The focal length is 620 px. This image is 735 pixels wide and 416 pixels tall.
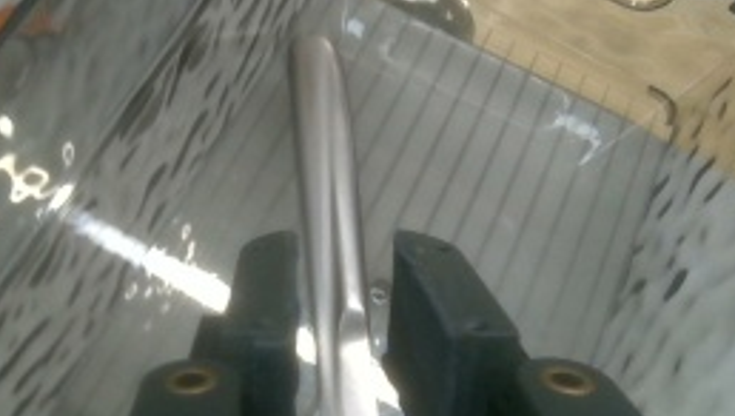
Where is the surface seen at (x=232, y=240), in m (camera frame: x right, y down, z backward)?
(-0.047, 0.011, -0.208)

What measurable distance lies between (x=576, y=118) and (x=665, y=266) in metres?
0.071

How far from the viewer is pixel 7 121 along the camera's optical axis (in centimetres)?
15.2

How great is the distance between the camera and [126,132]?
0.141 meters

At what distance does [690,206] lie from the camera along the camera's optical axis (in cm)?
21.1

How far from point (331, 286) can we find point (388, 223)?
0.111ft

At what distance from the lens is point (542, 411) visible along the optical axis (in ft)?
0.222

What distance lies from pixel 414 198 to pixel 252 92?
0.071 m

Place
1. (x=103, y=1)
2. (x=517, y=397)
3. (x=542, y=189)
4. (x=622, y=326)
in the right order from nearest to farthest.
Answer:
1. (x=517, y=397)
2. (x=103, y=1)
3. (x=622, y=326)
4. (x=542, y=189)

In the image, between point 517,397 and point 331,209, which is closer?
point 517,397

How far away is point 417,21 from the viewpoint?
0.253 meters

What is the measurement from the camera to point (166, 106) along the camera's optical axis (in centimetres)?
15.7

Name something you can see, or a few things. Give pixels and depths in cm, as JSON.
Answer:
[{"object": "silver metal utensil", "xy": [323, 141], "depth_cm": 22.5}]

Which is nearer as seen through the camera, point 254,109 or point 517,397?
point 517,397

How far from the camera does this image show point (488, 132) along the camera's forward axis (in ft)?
0.795

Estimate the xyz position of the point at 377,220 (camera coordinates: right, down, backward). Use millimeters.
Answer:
(3, 5, -221)

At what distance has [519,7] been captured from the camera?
0.835 feet

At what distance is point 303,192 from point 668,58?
0.470 ft
